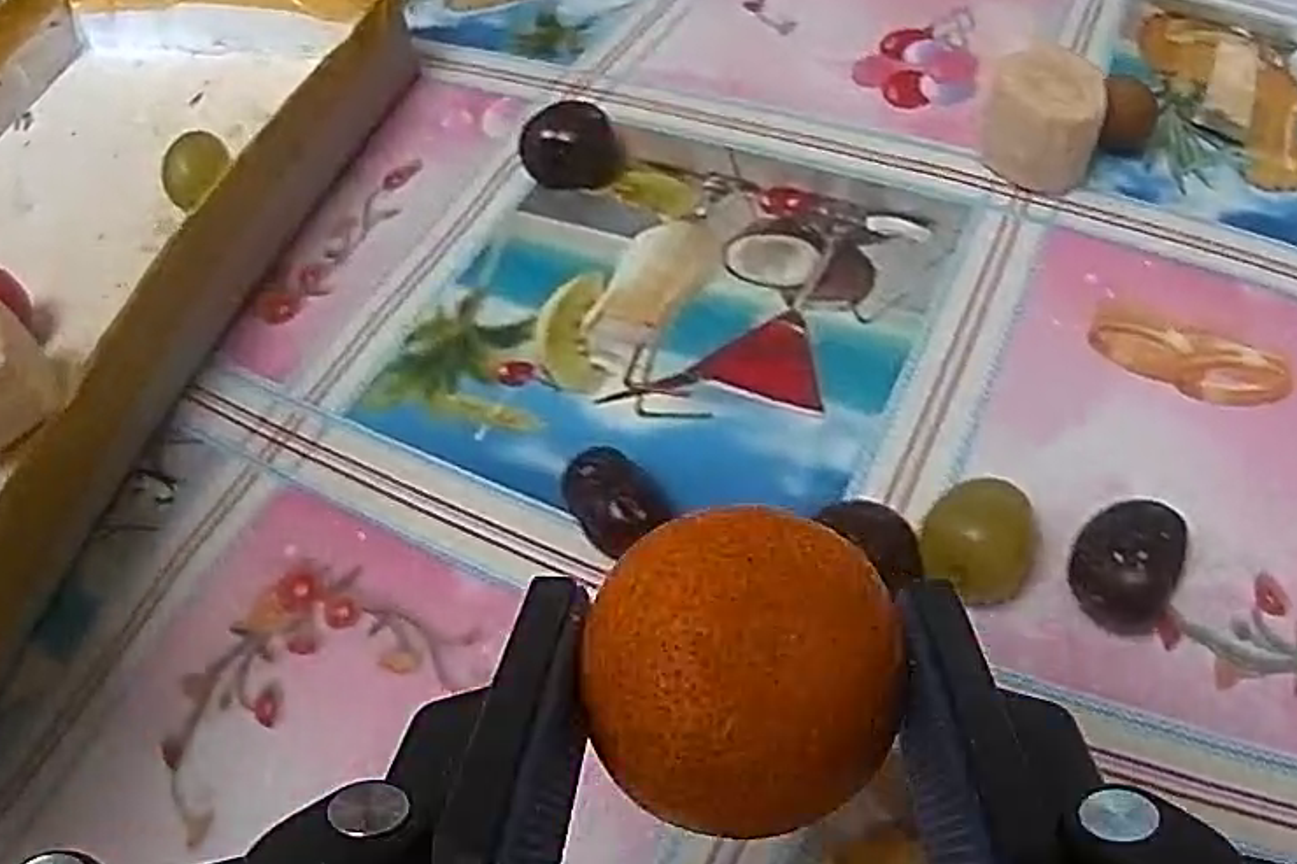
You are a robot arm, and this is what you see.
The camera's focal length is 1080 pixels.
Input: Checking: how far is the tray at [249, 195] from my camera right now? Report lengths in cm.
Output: Approximately 27.3 centimeters.
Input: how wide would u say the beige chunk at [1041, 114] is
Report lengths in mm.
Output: I'd estimate 34 millimeters.
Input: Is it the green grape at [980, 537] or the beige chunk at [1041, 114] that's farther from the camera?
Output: My answer is the beige chunk.
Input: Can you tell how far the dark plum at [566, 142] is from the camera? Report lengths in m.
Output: Looks like 0.294 meters.
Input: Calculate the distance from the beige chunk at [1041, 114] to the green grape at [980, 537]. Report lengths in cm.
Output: I get 12.1 centimeters.
